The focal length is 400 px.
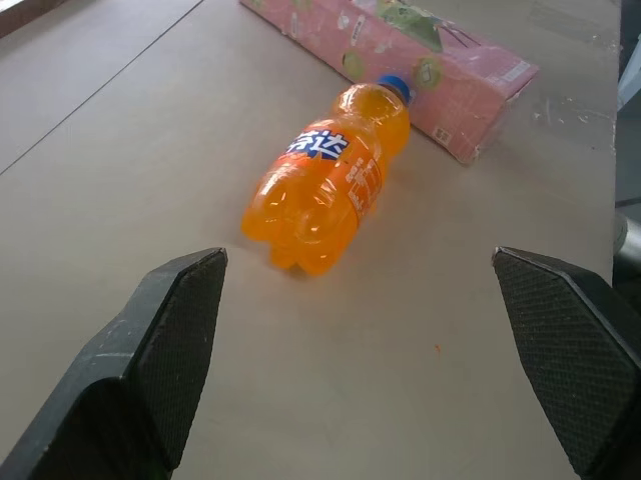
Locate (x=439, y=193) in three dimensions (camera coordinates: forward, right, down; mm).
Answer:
(267, 80, -32)

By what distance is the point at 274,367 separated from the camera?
0.637 feet

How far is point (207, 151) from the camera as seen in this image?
0.26m

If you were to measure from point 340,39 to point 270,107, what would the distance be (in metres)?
0.08

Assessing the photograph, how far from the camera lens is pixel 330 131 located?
0.23 meters

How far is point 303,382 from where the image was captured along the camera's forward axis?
0.630 feet

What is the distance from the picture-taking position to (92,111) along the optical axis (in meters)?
0.27

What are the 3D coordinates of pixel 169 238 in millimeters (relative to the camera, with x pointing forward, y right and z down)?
(225, -86, -2)

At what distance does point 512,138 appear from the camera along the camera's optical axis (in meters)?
0.30

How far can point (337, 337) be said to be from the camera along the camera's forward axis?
0.676ft

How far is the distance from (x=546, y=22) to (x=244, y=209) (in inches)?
16.02

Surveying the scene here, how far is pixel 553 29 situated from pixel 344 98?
0.30m

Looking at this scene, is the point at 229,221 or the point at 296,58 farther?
the point at 296,58

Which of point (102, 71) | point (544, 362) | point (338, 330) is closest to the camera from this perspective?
point (544, 362)

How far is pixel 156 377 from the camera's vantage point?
0.208 feet

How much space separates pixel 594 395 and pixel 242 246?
0.615 ft

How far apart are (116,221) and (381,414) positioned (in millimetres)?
179

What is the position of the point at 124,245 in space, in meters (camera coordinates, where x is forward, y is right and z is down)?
(0.220, -0.109, 0.002)

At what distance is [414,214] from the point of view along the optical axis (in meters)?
0.26

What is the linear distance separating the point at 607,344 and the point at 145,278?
81mm

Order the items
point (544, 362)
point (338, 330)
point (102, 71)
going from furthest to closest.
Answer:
point (102, 71) > point (338, 330) > point (544, 362)

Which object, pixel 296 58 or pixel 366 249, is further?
pixel 296 58

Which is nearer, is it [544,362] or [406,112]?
[544,362]
